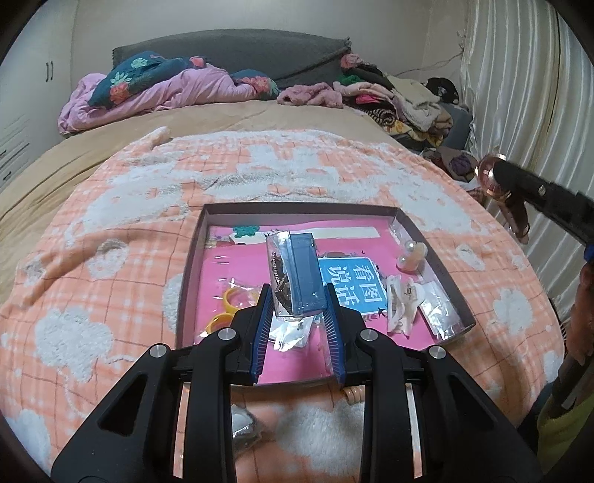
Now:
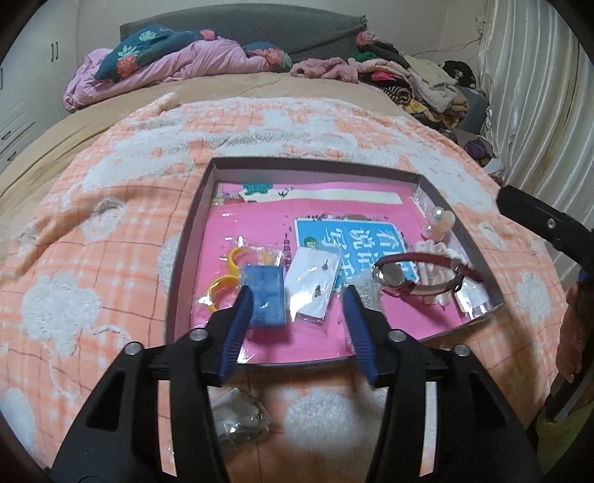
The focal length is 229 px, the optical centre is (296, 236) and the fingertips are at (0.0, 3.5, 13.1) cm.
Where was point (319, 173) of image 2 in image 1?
[302, 214]
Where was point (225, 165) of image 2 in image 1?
[216, 210]
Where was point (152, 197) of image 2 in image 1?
[152, 240]
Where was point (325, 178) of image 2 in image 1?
[307, 219]
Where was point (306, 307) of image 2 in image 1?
[290, 337]
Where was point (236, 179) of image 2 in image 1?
[226, 222]
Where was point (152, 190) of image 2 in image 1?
[151, 233]
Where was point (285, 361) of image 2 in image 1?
[274, 382]
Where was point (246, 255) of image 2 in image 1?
[238, 295]
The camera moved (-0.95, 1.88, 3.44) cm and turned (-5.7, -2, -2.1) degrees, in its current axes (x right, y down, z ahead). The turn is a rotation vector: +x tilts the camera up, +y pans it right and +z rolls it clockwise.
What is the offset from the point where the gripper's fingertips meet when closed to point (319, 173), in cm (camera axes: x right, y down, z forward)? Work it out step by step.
In image 1: (302, 214)
Lens distortion: too large to triangulate
Depth by eye ≈ 28.9 cm
Right of the camera ≈ 3.0 cm
Down from the camera ≈ -8.2 cm
From the fingertips = (right, down, depth) - fingertips = (3.0, -8.2, 28.9) - (0.0, 3.5, 13.1) = (3.0, -11.7, 15.8) cm
Between the fingers? no
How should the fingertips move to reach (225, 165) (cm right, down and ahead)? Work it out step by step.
In image 1: (216, 210)
Lens distortion: too large to triangulate
Depth by eye ≈ 26.2 cm
Right of the camera ≈ -8.7 cm
Down from the camera ≈ -8.7 cm
From the fingertips = (right, down, depth) - fingertips = (-8.7, -8.7, 26.2) - (0.0, 3.5, 13.1) = (-8.7, -12.2, 13.1) cm
Between the fingers? no
